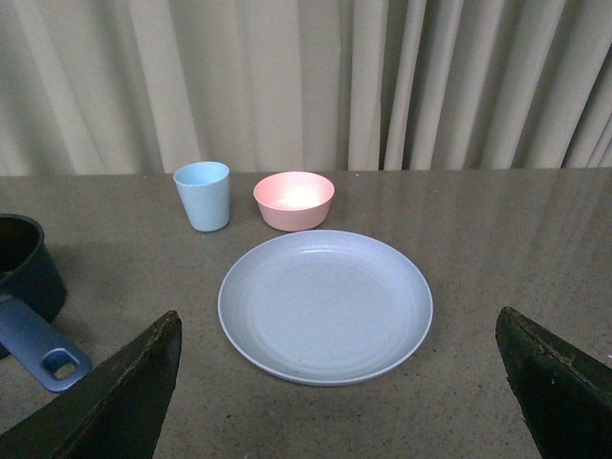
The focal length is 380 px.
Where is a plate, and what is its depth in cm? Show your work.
Position in the image: (326, 308)
Edges: (218, 308), (432, 308)
Apparent size = 432 − 218 = 214 px
Physical size ≈ 21.4 cm
Distance = focal length × physical size / apparent size = 380 × 21.4 / 214 = 38.0 cm
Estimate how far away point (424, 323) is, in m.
0.368
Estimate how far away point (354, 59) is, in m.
0.615
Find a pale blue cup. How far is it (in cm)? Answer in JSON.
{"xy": [207, 198], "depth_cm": 51.4}
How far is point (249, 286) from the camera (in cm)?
43.0
